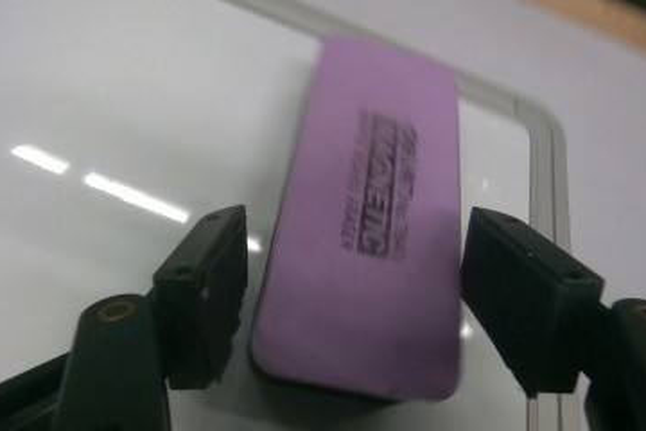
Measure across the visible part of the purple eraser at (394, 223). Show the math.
Actual span: about 4.2 cm
Edges: (282, 202), (459, 235)
Span in pixels = sqrt((459 - 282)^2 + (235 - 202)^2) = 180 px
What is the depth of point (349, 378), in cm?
7.3
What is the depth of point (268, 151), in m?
0.140
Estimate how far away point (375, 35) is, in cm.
18.0
